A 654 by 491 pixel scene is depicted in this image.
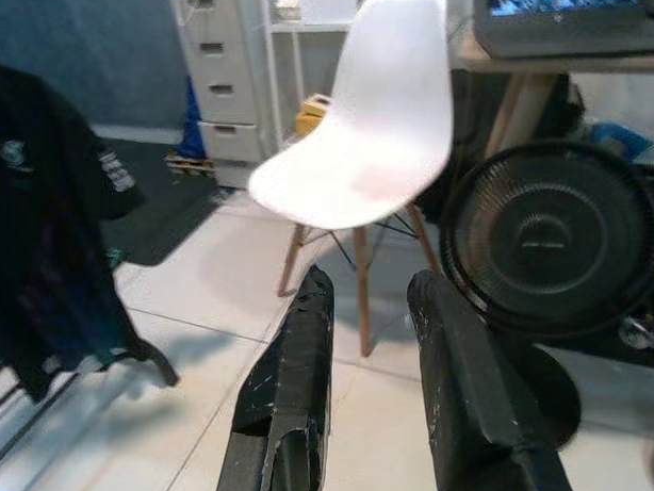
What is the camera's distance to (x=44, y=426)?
1003mm

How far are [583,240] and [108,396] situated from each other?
3.536 feet

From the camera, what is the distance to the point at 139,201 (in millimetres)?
821

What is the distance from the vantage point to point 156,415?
38.88 inches

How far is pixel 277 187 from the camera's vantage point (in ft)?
3.20

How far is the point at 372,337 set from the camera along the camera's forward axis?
43.13 inches

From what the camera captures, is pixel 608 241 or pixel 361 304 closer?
pixel 608 241

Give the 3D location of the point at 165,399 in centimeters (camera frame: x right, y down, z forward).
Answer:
(-38.3, 36.7, 102.0)

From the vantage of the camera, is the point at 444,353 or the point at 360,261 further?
the point at 360,261

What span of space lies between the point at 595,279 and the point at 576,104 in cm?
47.8

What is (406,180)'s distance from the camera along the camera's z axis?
36.25 inches

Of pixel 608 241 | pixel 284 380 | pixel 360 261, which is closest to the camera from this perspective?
pixel 284 380

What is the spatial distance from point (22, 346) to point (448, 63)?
3.466ft

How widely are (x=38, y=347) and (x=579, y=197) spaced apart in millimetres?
1041

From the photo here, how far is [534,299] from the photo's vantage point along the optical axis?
72.1cm

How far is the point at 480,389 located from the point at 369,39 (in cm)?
112.1

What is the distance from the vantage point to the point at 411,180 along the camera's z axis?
911 millimetres

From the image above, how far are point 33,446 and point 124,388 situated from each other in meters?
0.21

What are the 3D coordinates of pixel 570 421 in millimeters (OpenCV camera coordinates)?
(504, 364, 892)

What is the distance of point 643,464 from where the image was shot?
847 mm

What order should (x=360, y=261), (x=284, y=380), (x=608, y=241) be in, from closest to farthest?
1. (x=284, y=380)
2. (x=608, y=241)
3. (x=360, y=261)

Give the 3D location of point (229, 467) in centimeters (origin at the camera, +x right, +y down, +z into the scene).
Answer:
(-1.4, 3.1, 6.0)

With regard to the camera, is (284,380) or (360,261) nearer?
(284,380)
